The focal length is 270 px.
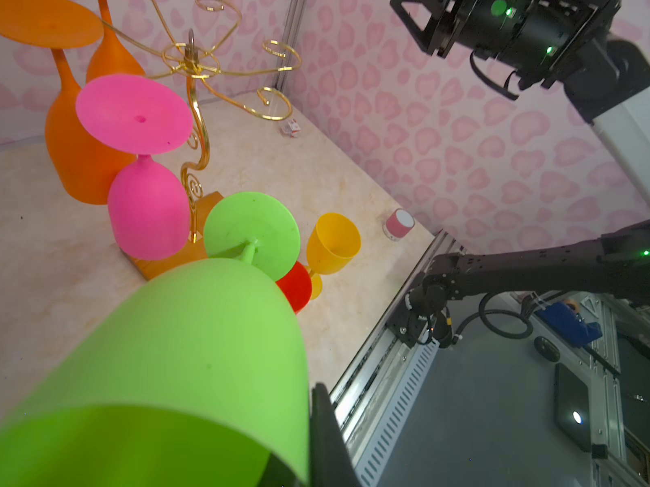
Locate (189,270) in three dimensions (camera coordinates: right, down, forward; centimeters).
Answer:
(-4.5, 0.8, 8.7)

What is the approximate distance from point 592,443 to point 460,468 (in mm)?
375

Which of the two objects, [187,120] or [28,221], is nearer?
[187,120]

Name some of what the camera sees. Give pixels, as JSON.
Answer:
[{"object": "green wine glass", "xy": [188, 337]}, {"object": "pink glass", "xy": [146, 206]}]

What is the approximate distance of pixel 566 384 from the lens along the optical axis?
2.286 feet

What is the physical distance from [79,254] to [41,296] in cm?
7.7

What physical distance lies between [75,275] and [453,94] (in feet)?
2.867

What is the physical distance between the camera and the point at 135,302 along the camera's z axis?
0.234 feet

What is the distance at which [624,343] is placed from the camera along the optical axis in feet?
2.941

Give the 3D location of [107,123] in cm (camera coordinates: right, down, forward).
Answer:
(-15.4, -8.0, 18.3)

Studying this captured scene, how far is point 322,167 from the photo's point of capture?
31.31 inches

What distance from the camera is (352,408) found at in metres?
0.479

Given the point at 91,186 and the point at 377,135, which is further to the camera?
the point at 377,135

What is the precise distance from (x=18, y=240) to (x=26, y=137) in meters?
0.248

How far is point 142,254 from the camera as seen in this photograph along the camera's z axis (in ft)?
0.978

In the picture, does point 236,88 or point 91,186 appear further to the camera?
point 236,88

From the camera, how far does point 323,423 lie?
0.073 metres

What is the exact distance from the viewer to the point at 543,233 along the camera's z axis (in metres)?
0.730
